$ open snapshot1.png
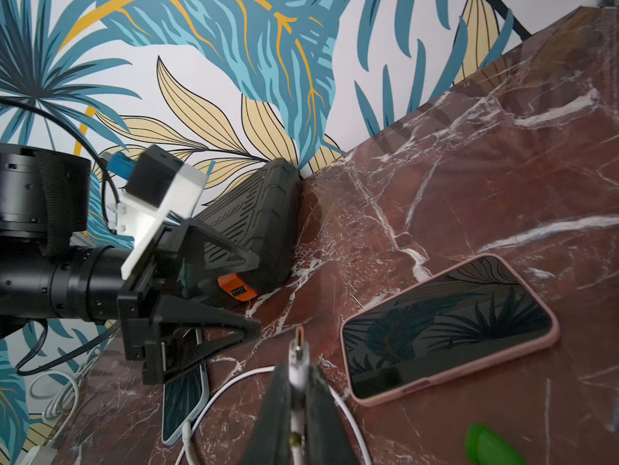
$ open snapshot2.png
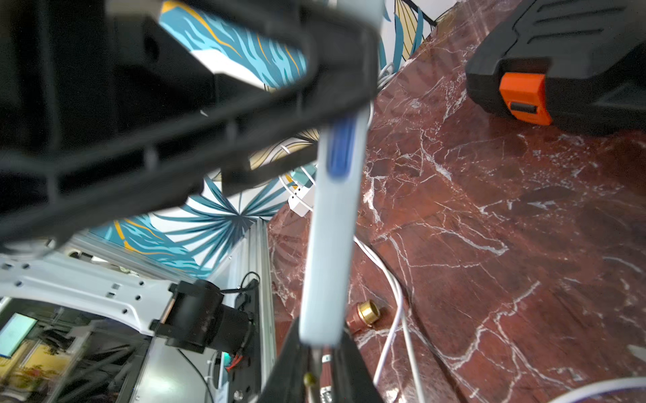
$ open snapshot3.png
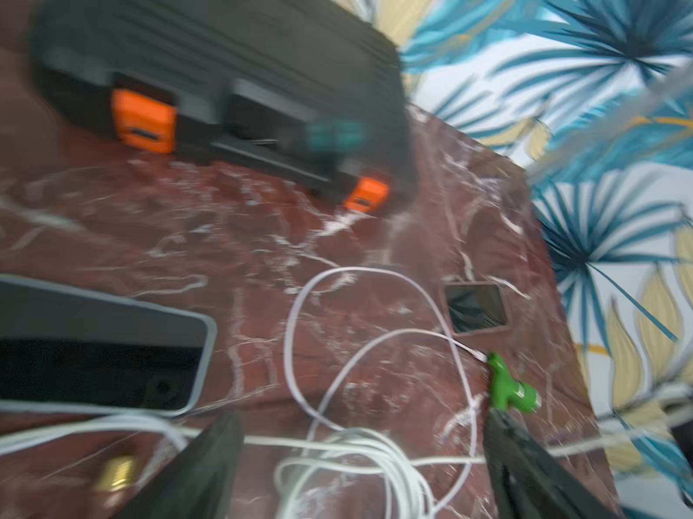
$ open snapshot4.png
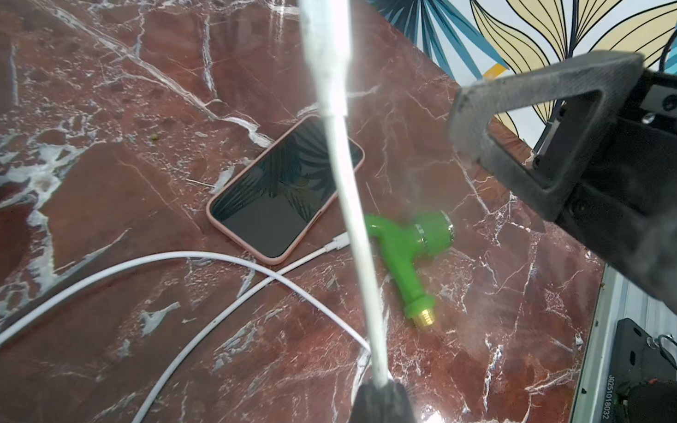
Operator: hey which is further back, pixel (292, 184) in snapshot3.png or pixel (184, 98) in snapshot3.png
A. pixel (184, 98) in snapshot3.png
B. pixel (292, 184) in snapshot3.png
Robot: B. pixel (292, 184) in snapshot3.png
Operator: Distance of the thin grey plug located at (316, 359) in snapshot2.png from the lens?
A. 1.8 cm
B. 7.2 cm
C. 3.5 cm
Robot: B. 7.2 cm
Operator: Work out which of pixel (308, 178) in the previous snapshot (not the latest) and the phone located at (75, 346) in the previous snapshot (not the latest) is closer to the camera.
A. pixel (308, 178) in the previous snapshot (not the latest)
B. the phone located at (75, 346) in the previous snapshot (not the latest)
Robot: B. the phone located at (75, 346) in the previous snapshot (not the latest)
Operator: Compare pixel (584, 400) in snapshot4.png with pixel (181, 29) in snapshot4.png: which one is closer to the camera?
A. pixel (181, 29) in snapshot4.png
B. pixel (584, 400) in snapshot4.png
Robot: B. pixel (584, 400) in snapshot4.png
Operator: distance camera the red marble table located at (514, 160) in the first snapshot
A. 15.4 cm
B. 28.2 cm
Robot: B. 28.2 cm
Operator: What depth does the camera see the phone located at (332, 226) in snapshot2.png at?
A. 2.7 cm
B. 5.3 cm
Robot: B. 5.3 cm
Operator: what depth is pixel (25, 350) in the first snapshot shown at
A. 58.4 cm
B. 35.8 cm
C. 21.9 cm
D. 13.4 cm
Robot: A. 58.4 cm
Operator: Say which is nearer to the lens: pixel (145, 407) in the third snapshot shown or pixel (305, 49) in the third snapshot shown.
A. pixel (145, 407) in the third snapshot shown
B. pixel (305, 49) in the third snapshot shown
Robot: A. pixel (145, 407) in the third snapshot shown
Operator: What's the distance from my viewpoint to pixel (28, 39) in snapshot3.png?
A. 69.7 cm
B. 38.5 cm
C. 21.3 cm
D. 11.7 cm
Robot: C. 21.3 cm
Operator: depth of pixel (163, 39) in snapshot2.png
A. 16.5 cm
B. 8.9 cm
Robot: B. 8.9 cm
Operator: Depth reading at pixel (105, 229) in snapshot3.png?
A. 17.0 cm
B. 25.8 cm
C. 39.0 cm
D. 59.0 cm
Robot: B. 25.8 cm
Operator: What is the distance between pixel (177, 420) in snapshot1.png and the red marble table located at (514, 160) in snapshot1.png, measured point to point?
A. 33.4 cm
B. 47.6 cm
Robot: B. 47.6 cm
